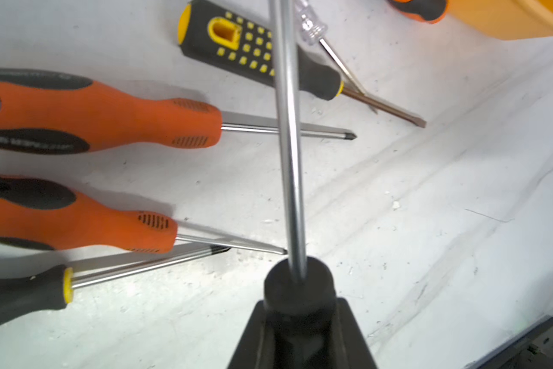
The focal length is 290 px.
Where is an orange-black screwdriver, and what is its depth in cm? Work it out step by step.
Pixel: (38, 111)
Edges: (87, 150), (95, 81)
Apparent span = sqrt((95 - 87)^2 + (150 - 81)^2) = 69 px
Physical span: about 2.6 cm
Depth = focal length * physical span / apparent span = 290 * 2.6 / 69 = 10.9 cm
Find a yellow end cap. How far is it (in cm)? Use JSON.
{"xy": [187, 11], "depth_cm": 12.5}
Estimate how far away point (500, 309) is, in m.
0.340
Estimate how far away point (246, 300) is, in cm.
18.0
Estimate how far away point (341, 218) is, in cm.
20.9
